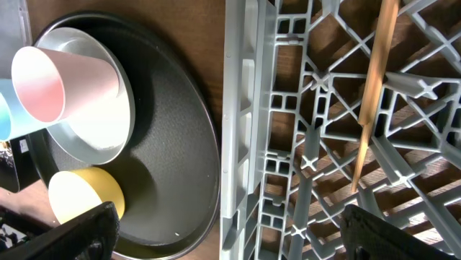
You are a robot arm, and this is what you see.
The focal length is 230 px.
My fingers vs the light-blue cup at (19, 125): how far apart, left to right in centimetres? Use a full sentence. Answer: Measured sideways from the fingers, the position of the light-blue cup at (19, 125) is 24.9 centimeters to the left.
Robot self-check: advance 7 centimeters in gripper direction; still short of the chopstick at (383, 18)? (yes/no) Answer: yes
In this image, is the pink cup at (63, 80) less than 50 centimeters from the tips of the fingers? (yes/no) Answer: yes
How much do the fingers need to go left or right to get in line with the chopstick at (383, 18) in centimetres? Use a full sentence. Answer: The left-right offset of the chopstick at (383, 18) with respect to the end effector is 11.4 centimeters to the right.
